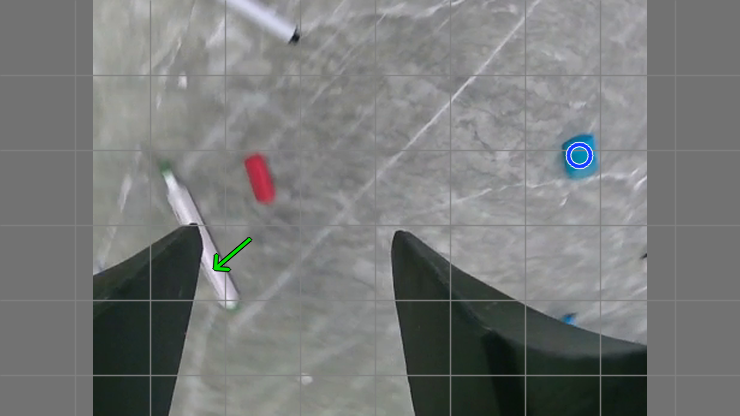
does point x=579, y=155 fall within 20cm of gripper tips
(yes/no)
no
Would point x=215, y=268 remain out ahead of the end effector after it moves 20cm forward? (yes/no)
no
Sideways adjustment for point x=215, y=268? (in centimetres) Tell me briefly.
The TCP must translate sideways to align with point x=215, y=268, by 6cm to the left.
